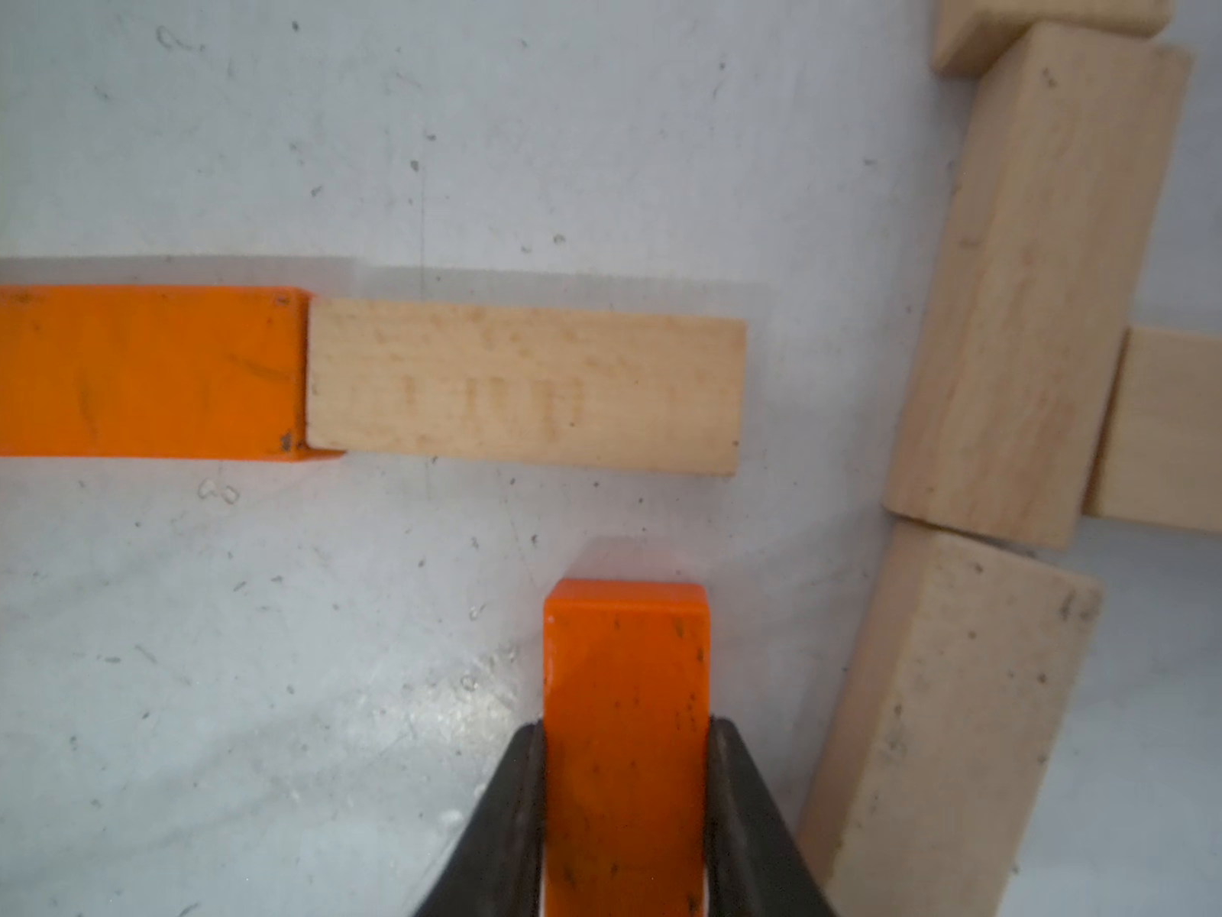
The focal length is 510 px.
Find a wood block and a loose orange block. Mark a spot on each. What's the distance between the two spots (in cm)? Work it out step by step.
Wood block: pixel (526, 398), depth ≈ 8.9 cm
Loose orange block: pixel (627, 659), depth ≈ 8.5 cm
Gap across the image ≈ 4.4 cm
Depth gap = 8.9 - 8.5 = 0.4 cm
Distance = √(gap across the image² + depth gap²) = √(4.4² + 0.4²) = 4.4 cm
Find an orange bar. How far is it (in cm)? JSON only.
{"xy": [103, 372], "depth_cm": 9.2}
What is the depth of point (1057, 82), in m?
0.081
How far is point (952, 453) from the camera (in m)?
0.084
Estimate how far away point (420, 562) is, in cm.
10.3
